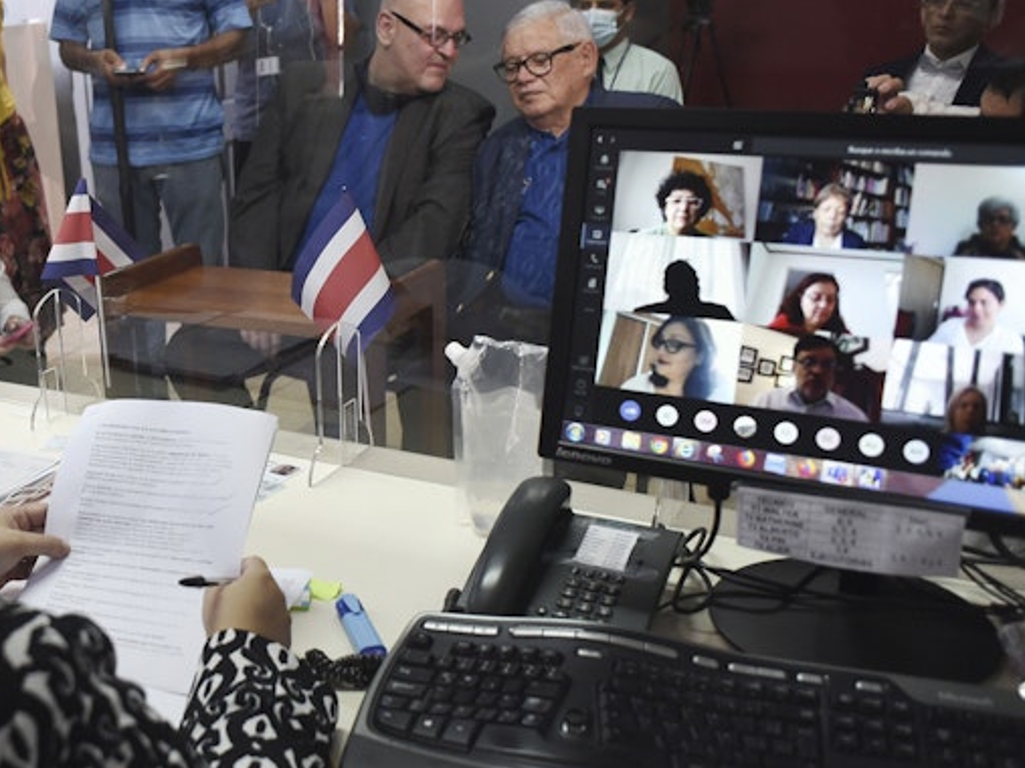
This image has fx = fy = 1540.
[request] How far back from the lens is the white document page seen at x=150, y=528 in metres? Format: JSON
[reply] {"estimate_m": 1.33}
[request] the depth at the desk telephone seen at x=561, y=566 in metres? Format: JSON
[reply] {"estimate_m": 1.33}
